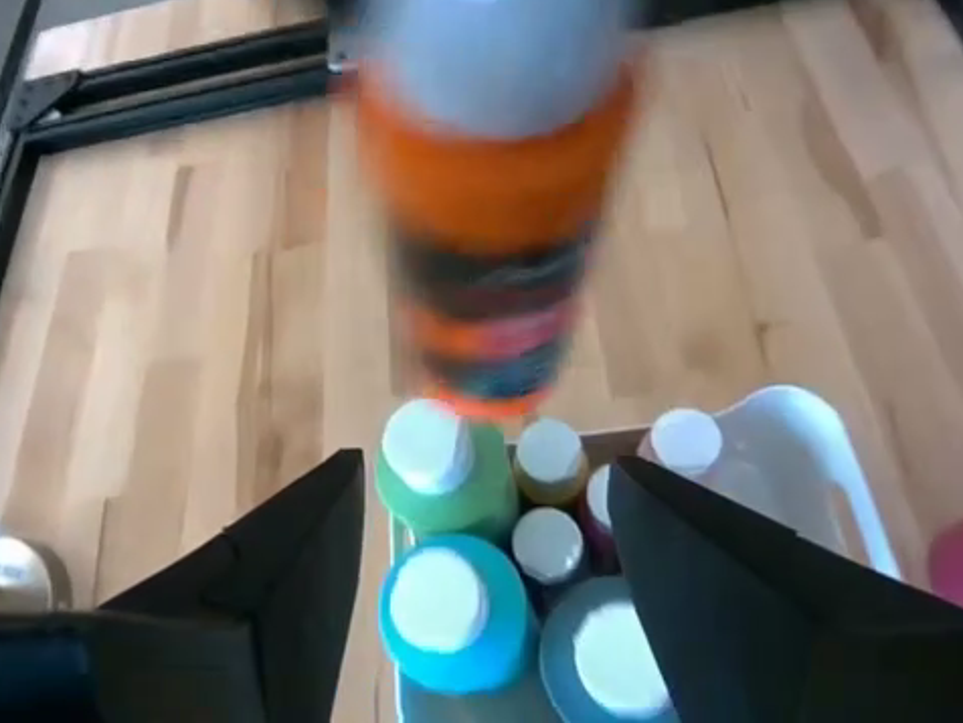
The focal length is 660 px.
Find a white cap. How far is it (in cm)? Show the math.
Pixel: (438, 602)
Endpoints: (427, 651), (453, 548)
Size in the image = sqrt((453 - 427)^2 + (651 - 548)^2) = 106 px
Actual size: about 2.9 cm
Distance = focal length * actual size / size in the image = 660 * 2.9 / 106 = 18.1 cm
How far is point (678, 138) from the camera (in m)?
0.453
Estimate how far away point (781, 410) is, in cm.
28.9
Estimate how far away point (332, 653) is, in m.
0.087
